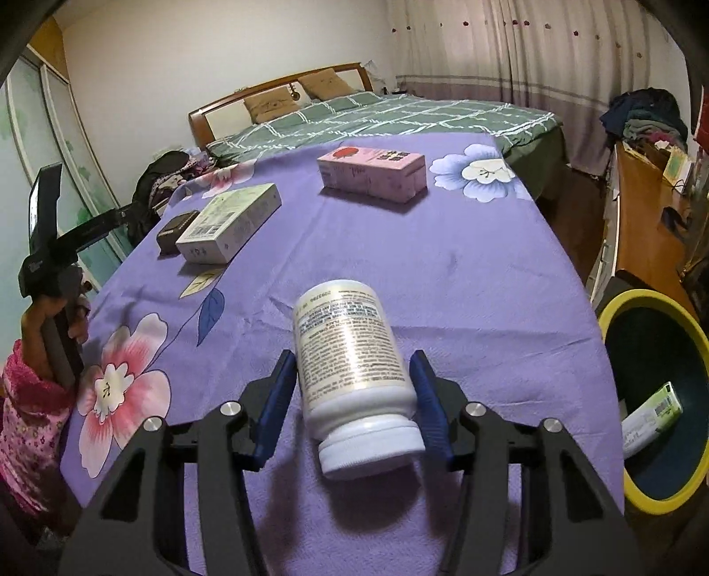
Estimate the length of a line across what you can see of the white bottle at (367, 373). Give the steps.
Actual size ≈ 4.0 cm
Opposite edges: (301, 390), (403, 365)
Size in the image = √((403 - 301)² + (390 - 365)²) = 105 px
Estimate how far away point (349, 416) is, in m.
0.082
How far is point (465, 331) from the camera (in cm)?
14.1
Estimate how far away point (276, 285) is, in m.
0.207
